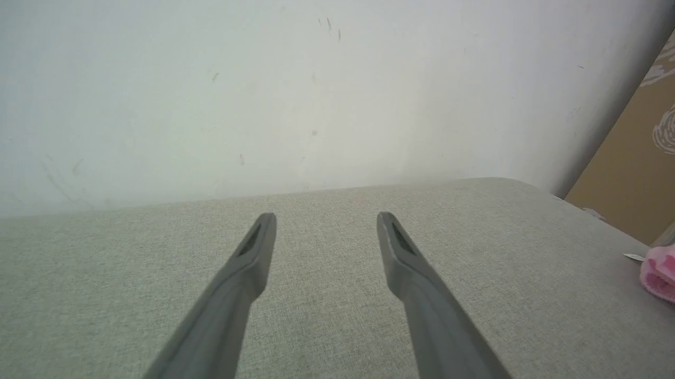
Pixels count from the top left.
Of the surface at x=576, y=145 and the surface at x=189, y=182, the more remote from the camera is the surface at x=576, y=145.
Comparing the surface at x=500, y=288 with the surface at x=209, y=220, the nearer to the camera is the surface at x=500, y=288.
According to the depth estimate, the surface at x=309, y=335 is 6.8 inches from the camera.
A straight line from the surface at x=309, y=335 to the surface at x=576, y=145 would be 42.3 inches long.
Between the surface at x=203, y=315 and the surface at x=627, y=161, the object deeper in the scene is the surface at x=627, y=161.
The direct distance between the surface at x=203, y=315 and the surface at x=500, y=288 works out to 9.8 inches.
